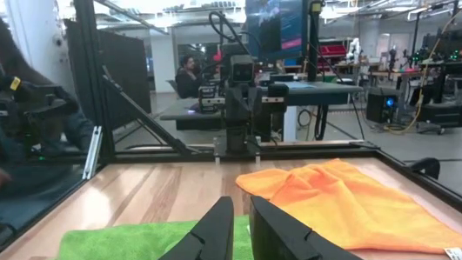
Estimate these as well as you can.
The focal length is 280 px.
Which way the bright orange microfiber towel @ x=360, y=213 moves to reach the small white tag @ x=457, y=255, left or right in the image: right.
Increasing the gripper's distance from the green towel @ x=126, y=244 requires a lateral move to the right.
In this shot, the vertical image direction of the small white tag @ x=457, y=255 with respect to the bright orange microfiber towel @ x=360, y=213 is down.
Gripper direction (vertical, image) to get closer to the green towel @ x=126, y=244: down.
